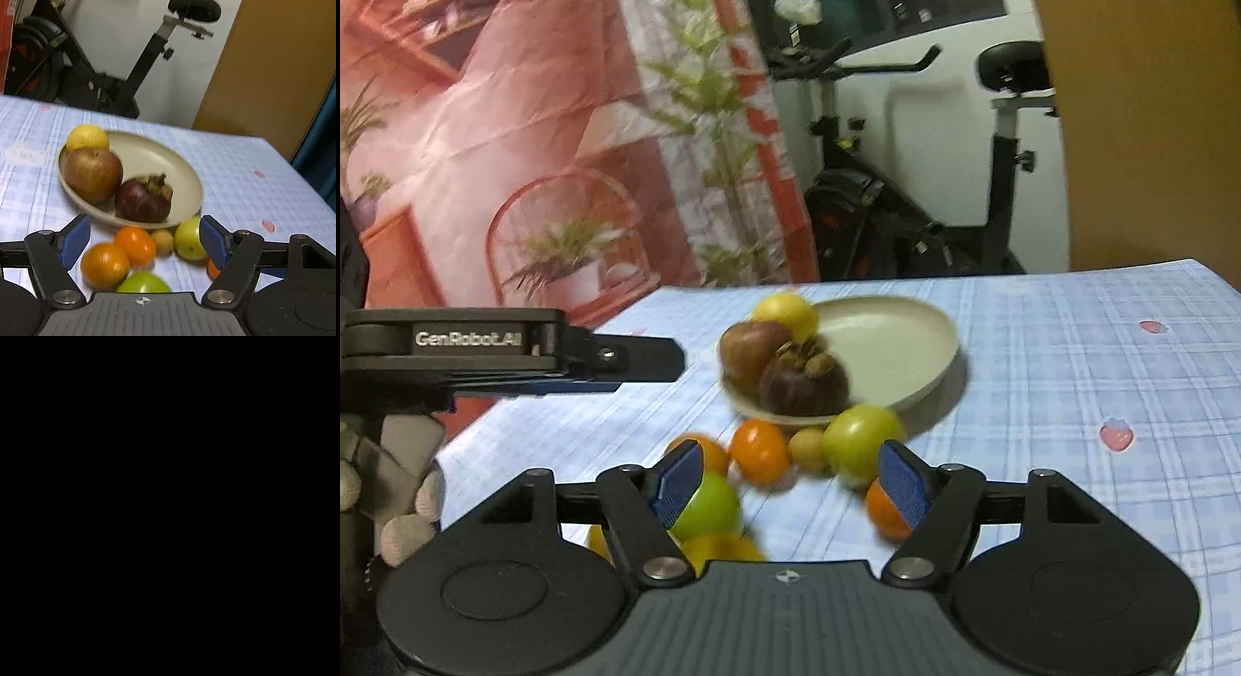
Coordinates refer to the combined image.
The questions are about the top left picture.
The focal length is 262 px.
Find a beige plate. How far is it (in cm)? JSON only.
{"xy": [170, 163], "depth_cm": 39.6}
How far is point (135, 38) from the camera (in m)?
1.23
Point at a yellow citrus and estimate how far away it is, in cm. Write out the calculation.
Location: (88, 137)
Edge pixels: (66, 138), (106, 136)
Span in the image = √((106 − 66)² + (138 − 136)²) = 40 px
Actual span ≈ 5.0 cm
Depth = focal length × actual span ÷ span in the image = 262 × 5.0 ÷ 40 = 32.8 cm
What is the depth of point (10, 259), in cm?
8.5
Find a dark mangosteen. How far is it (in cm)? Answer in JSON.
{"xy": [144, 200], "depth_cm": 25.2}
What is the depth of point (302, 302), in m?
0.05
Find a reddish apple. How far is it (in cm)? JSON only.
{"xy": [93, 174], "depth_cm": 25.7}
